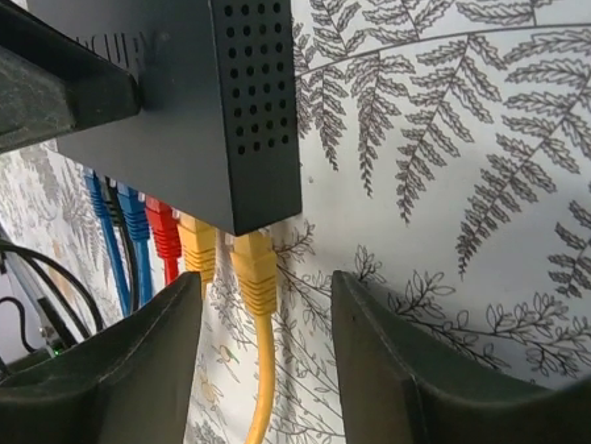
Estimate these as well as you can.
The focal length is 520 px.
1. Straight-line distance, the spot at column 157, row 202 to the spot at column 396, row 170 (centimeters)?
10.4
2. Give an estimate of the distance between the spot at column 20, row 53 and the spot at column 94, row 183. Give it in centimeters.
9.6
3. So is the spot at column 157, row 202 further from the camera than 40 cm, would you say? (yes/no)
No
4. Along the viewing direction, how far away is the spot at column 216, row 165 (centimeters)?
14.0
